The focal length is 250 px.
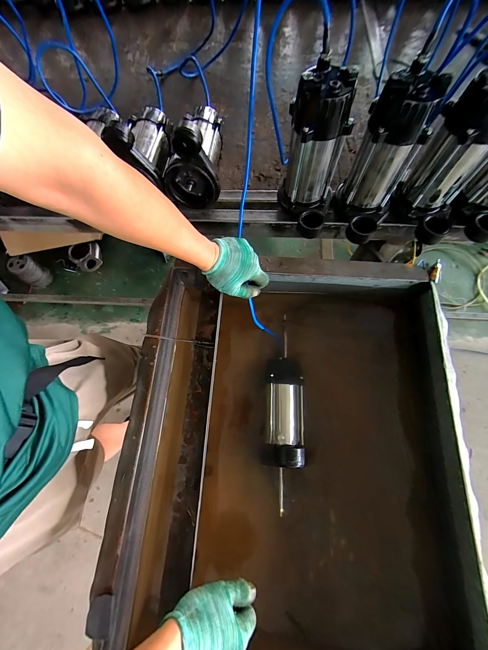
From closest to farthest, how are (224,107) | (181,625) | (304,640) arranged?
(181,625), (304,640), (224,107)

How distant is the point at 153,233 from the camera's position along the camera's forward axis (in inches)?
12.75

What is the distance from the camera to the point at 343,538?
0.531 meters

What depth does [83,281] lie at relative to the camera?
1.466m

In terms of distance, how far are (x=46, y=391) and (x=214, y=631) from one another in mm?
388

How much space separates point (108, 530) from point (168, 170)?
674 millimetres

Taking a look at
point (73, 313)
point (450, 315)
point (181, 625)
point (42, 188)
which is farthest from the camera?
point (73, 313)

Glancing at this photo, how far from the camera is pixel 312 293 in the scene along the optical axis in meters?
0.620

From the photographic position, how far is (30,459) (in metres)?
0.330

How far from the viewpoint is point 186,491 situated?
1.359 ft

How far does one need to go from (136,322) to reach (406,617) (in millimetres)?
1368

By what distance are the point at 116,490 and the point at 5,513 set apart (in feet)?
0.464

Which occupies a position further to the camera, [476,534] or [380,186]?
[380,186]

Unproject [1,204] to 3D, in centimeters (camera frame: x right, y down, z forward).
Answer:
(-60.2, -29.9, 61.5)

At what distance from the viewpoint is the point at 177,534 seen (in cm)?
39.1

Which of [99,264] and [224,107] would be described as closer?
[224,107]

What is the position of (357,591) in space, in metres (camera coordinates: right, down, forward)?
(0.224, 0.525, 0.488)

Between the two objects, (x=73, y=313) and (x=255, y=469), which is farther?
(x=73, y=313)

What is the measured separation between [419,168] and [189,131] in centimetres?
46.4

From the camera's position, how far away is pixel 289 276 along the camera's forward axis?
1.801 ft

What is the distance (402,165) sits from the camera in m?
0.449

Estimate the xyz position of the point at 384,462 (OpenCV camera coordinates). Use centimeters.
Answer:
(29.8, 29.1, 52.5)

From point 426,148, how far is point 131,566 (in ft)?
3.084
